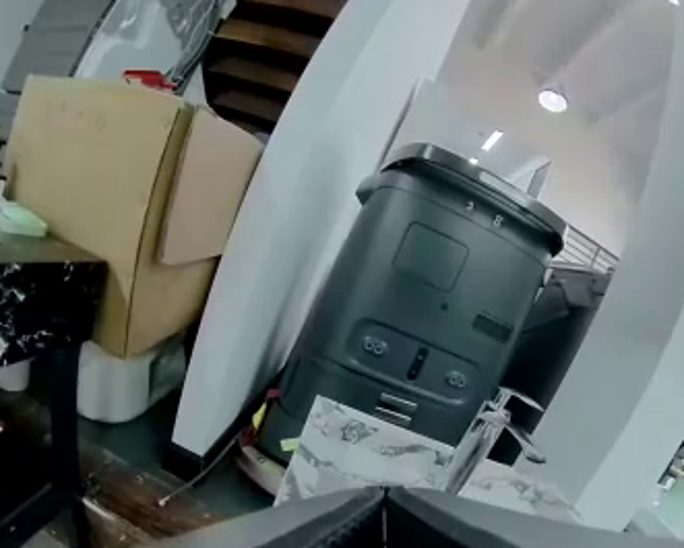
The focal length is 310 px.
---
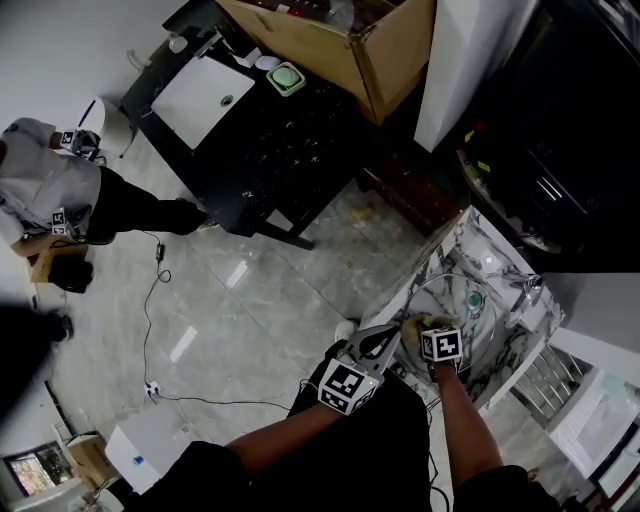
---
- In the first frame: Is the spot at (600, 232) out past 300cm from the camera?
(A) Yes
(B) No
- A
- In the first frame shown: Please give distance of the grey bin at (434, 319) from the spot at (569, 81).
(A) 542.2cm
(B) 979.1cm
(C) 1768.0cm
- A
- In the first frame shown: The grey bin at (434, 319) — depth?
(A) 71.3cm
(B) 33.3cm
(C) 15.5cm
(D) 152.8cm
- A
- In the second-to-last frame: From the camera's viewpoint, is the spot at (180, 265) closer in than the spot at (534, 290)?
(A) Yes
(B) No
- A
